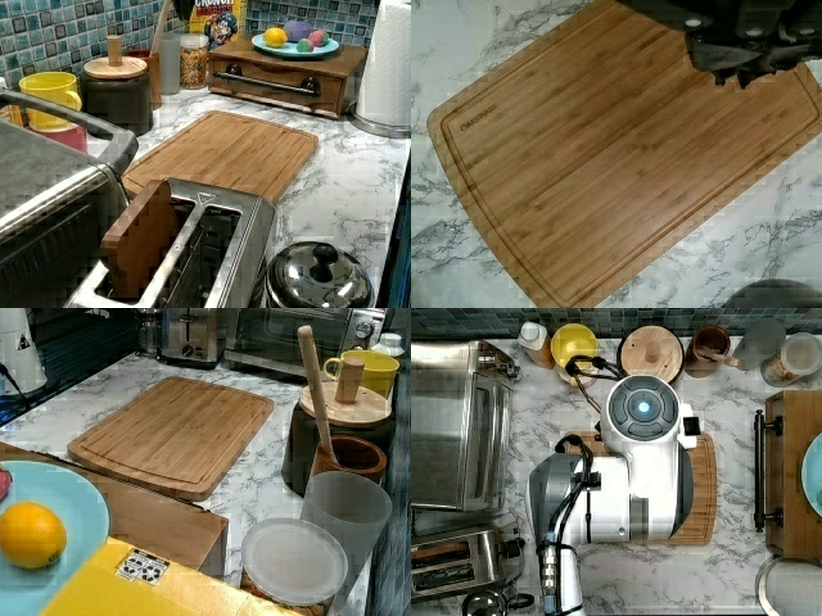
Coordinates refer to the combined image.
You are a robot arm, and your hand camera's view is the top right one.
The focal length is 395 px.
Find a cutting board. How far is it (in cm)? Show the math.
Pixel: (629, 167)
Opposite edges: (551, 32), (699, 224)
Span in pixels = sqrt((699 - 551)**2 + (224 - 32)**2) = 242 px
True span ~ 29.2 cm
Depth = focal length * true span / span in pixels = 395 * 29.2 / 242 = 47.7 cm
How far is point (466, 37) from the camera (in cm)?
50.4
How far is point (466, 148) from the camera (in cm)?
46.5
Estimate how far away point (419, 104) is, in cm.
48.7
